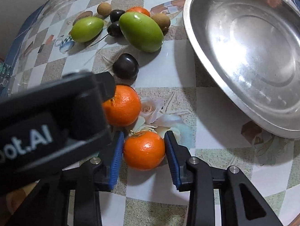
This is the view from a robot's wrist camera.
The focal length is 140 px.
the smaller tangerine at pixel (144, 150) width estimate:
0.036 m.
